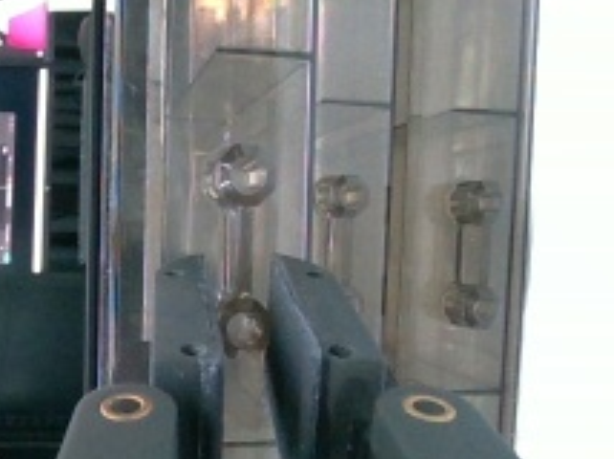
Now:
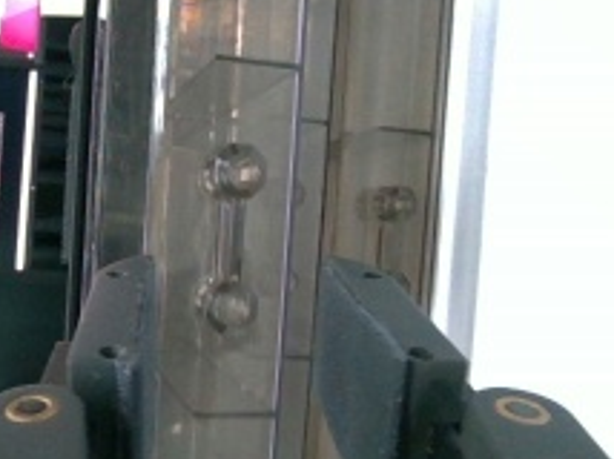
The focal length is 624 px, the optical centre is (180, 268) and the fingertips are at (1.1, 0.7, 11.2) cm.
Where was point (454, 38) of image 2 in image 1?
out of view
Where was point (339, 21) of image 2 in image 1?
out of view
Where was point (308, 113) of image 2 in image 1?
[362, 96]
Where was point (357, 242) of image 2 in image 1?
[431, 249]
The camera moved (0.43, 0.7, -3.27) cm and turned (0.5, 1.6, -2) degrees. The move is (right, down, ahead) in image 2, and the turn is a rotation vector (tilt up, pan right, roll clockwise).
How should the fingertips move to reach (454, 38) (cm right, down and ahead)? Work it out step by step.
Match in image 1: out of view, so can't triangulate
Depth by eye ≈ 19.2 cm
Right of the camera = (x - centre x) · depth / focal length = (454 - 180) · 19.2 / 624 = 8.4 cm
Down from the camera = (y - centre y) · depth / focal length = (38 - 268) · 19.2 / 624 = -7.1 cm
From the fingertips = (right, down, depth) - fingertips = (8.4, -7.1, 19.2) - (1.1, 0.7, 11.2) = (7.3, -7.8, 8.0) cm
Is that point where the fingertips would close? no
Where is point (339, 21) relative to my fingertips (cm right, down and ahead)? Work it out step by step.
Match in image 1: out of view, so can't triangulate
Depth by eye ≈ 18.4 cm
Right of the camera = (x - centre x) · depth / focal length = (339 - 180) · 18.4 / 624 = 4.7 cm
Down from the camera = (y - centre y) · depth / focal length = (21 - 268) · 18.4 / 624 = -7.3 cm
From the fingertips = (right, down, depth) - fingertips = (4.7, -7.3, 18.4) - (1.1, 0.7, 11.2) = (3.6, -8.0, 7.2) cm
Is that point where the fingertips would close? no
